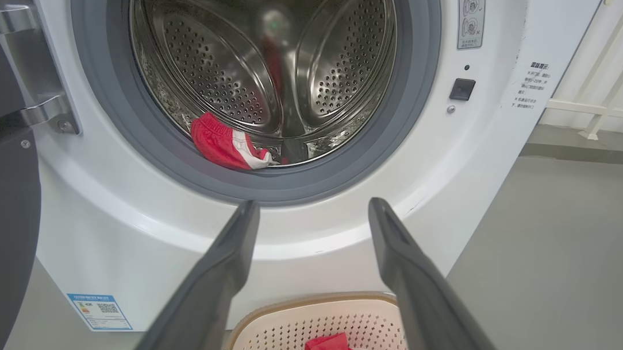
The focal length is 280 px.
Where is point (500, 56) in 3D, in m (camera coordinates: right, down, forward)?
(0.178, -0.112, 0.256)

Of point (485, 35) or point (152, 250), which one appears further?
point (152, 250)

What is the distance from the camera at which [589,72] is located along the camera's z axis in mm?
1090

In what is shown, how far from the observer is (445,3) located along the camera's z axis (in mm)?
230

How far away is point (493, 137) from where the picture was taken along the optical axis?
298mm

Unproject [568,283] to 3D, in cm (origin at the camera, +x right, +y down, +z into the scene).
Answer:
(61.2, 26.1, 65.9)

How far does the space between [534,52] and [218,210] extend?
37.1cm

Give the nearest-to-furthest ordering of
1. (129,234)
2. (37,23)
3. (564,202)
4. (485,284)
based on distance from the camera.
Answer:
1. (37,23)
2. (129,234)
3. (485,284)
4. (564,202)

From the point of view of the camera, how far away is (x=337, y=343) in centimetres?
45.1

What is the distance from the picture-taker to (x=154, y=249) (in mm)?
358

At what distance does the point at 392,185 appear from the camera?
0.349m

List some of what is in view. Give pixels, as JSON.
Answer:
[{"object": "steel drum", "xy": [342, 59]}]

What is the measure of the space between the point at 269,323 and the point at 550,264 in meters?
0.721

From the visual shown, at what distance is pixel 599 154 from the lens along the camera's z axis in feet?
3.755

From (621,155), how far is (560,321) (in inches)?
40.79

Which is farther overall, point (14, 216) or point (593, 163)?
point (593, 163)

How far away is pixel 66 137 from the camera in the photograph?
0.272 m

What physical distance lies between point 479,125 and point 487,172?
6.5 cm
